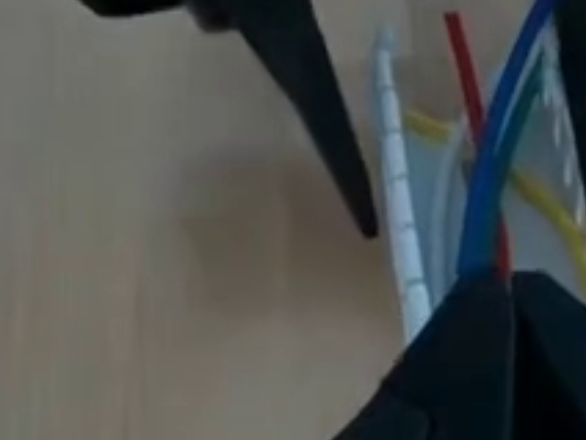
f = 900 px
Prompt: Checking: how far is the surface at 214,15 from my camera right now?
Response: It's about 225 millimetres away.

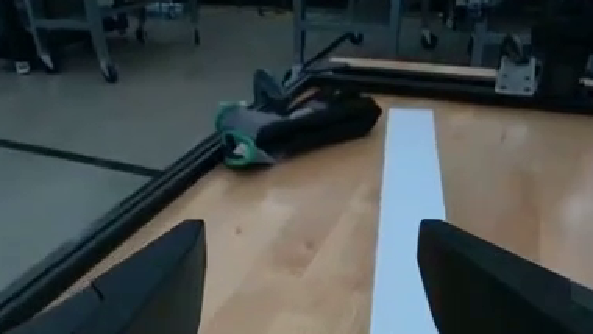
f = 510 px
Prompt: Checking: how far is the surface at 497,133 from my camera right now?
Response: It's about 650 millimetres away.

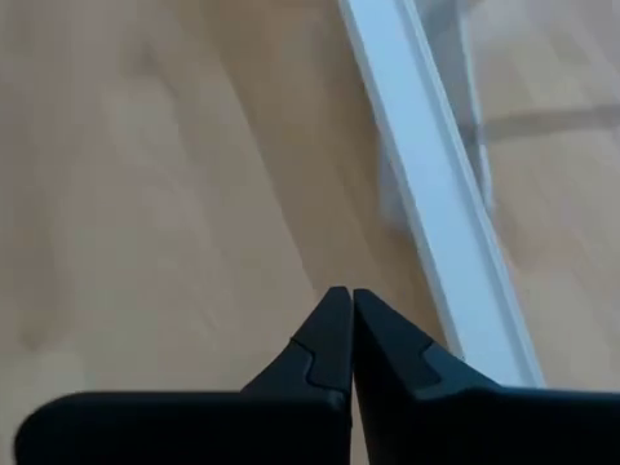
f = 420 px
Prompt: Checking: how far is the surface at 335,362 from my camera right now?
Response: It's about 67 millimetres away.

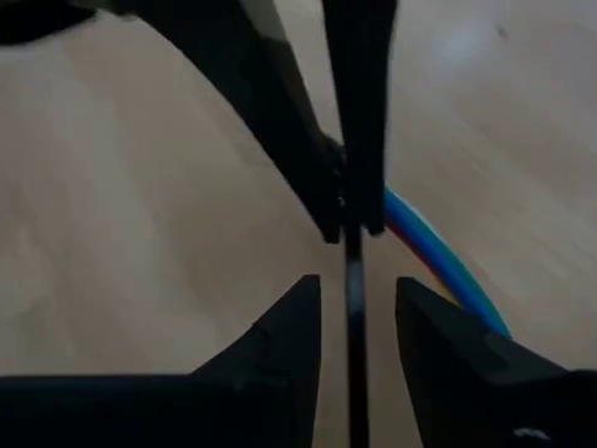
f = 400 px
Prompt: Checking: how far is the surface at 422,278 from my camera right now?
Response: It's about 152 millimetres away.

